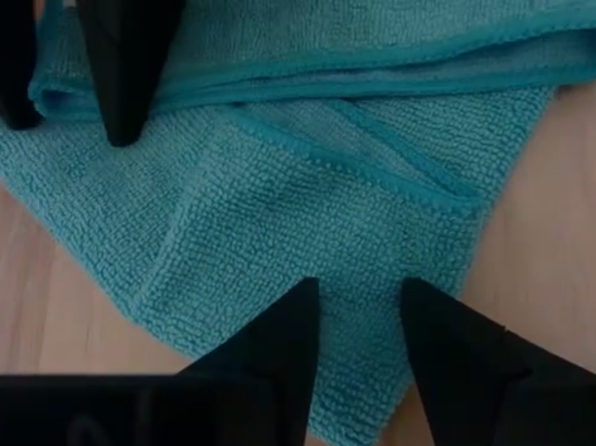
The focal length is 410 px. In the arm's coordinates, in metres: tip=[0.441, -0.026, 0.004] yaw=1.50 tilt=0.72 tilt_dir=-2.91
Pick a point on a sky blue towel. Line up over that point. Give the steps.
Sky blue towel: pixel (305, 170)
Spot straight below the gripper: (370, 301)
Offset right in the image ≈ -0.016 m
Offset up in the image ≈ 0.037 m
Image right, in the arm's axes = (cos(yaw), sin(yaw)) = (cos(1.50), sin(1.50)) = (0.071, 0.997)
Image up, in the arm's axes = (-sin(yaw), cos(yaw)) = (-0.997, 0.071)
Move = offset right · image right + offset up · image up = -0.016 · (0.071, 0.997) + 0.037 · (-0.997, 0.071) = (-0.038, -0.013) m
New position = tip + move = (0.441, -0.026) + (-0.038, -0.013) = (0.403, -0.039) m
Length of the move = √((-0.038)² + (-0.013)²) = 0.040 m
Lined up already (within 0.02 m)? 0.040 ≥ 0.02, so no
